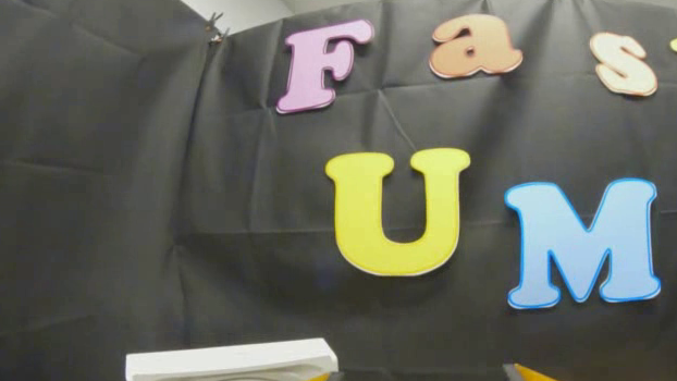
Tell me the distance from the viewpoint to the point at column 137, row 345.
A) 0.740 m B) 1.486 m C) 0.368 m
A

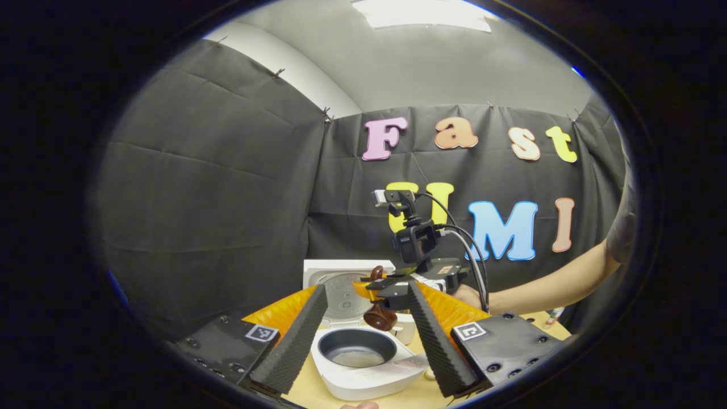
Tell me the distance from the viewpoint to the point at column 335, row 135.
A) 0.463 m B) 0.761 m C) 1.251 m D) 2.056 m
C

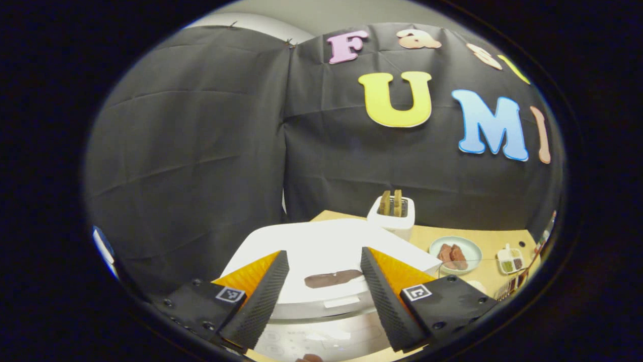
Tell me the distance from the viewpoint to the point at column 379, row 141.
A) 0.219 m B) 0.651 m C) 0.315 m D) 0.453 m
B

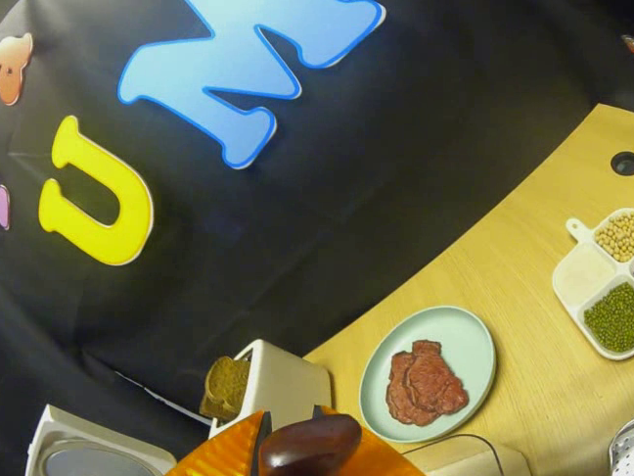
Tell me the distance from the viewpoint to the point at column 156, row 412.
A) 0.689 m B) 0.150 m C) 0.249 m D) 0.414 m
A

